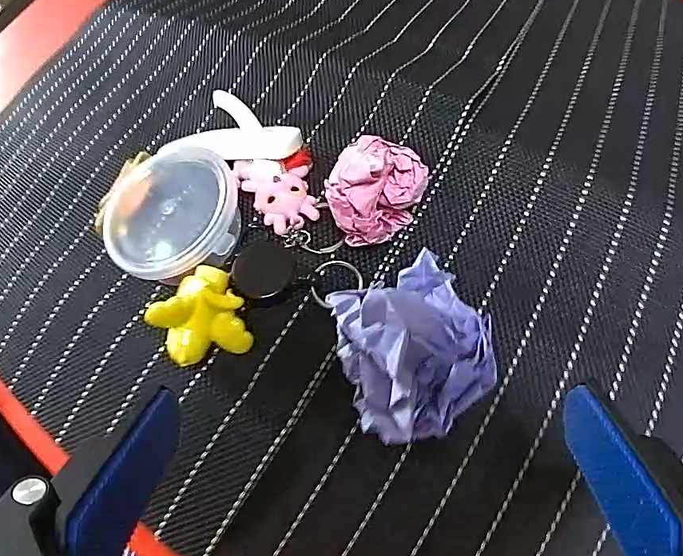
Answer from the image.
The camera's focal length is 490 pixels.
Q: Which has the larger depth value, the spot at (628, 21) or the spot at (175, 478)?
A: the spot at (628, 21)
Q: Quick one: the spot at (292, 504) nearer the lens than the spot at (511, 269)?
A: yes
Q: please estimate depth for the spot at (200, 514)
In cm, please.
A: around 16.1 centimeters
